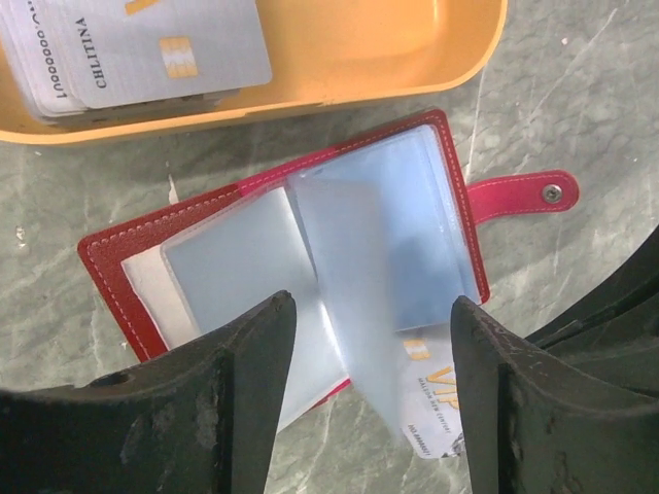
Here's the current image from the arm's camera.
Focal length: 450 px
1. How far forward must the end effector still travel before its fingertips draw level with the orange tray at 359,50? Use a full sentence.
Measured along the approach axis, the fingertips are short of the orange tray at 359,50 by 100 mm.
